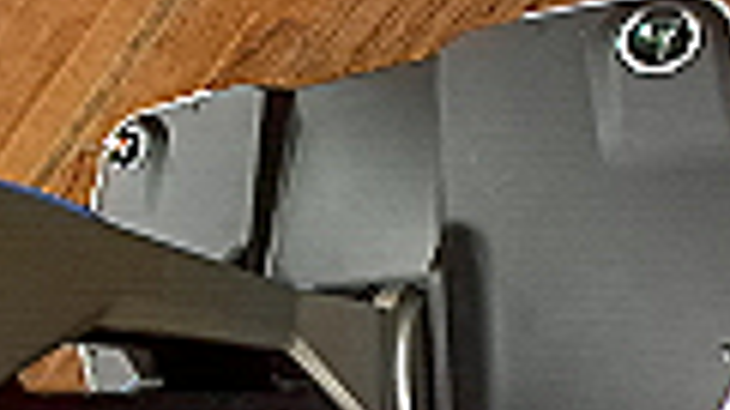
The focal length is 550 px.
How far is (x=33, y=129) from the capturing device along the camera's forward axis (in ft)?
3.570

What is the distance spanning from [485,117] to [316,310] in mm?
248

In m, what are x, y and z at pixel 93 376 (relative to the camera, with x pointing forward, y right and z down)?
(0.548, -0.273, 0.174)

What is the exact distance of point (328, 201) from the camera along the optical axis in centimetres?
53.4

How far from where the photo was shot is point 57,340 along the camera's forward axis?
6.66 inches

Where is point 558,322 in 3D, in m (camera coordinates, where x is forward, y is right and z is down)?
(0.386, 0.138, 0.085)

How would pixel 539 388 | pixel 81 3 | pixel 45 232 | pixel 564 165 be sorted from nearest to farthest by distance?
pixel 45 232
pixel 539 388
pixel 564 165
pixel 81 3

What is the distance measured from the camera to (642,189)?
396 mm

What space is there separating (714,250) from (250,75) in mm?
744

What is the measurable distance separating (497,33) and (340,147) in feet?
0.608

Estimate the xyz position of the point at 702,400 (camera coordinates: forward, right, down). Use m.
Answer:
(0.341, 0.216, 0.125)

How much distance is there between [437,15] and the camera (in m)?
0.775

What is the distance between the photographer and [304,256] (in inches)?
20.43

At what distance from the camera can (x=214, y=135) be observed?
23.01 inches

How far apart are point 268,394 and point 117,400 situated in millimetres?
97

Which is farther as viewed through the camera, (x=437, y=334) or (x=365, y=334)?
(x=437, y=334)

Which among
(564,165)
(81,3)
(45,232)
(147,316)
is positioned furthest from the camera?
(81,3)

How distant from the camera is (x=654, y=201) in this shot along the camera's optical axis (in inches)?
15.39

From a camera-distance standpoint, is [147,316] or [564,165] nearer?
[147,316]

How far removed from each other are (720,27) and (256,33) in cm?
69.6

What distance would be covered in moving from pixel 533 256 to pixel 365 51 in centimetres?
51.6

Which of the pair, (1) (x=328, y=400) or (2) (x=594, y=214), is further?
(2) (x=594, y=214)

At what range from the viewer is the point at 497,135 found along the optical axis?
1.481ft
